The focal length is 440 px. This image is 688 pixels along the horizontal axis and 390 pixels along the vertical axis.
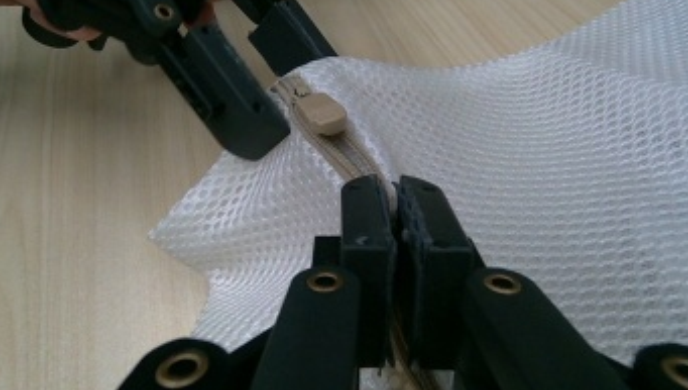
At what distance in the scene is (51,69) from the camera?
25.4 cm

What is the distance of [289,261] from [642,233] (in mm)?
100

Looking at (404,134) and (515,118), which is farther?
(515,118)

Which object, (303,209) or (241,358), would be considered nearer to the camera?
(241,358)

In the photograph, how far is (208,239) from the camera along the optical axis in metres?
0.133

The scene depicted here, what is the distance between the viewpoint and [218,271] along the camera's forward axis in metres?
0.142

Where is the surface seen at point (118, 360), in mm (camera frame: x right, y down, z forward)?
(-78, 57, 152)

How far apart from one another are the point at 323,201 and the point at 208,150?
11.0 cm

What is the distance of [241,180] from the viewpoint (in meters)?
0.131

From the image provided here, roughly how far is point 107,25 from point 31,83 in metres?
0.144

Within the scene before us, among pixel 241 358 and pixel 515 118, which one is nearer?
pixel 241 358

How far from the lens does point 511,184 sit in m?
0.156

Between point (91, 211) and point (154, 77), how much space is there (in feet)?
0.290

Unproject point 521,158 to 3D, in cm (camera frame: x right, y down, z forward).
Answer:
(6.7, -1.4, 16.5)

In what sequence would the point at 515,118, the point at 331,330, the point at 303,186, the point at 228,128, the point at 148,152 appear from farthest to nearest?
the point at 148,152 > the point at 515,118 > the point at 228,128 > the point at 303,186 > the point at 331,330

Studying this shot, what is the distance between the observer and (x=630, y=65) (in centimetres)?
17.4

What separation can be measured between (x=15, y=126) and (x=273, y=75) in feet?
0.451

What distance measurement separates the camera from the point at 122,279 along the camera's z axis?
170 millimetres

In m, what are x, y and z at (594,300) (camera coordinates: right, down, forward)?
(0.065, 0.027, 0.114)

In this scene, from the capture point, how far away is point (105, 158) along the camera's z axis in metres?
0.208

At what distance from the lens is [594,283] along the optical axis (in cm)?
11.7

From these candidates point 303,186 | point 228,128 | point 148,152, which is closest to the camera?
point 303,186

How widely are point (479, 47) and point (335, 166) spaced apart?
0.540ft
